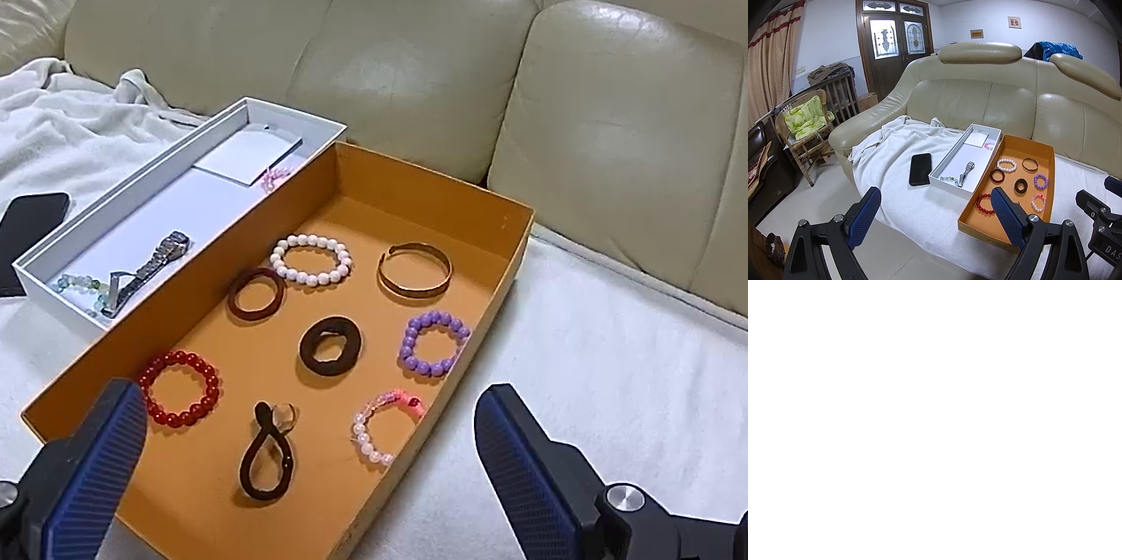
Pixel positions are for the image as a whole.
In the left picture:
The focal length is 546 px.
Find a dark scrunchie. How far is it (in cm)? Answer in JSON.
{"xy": [329, 343], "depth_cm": 39.4}
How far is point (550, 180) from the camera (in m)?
0.516
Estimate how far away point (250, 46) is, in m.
0.651
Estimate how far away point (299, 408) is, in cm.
35.6
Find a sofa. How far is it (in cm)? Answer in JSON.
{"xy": [473, 43], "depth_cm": 56.2}
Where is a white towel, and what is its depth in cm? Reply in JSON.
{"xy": [605, 412], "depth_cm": 34.3}
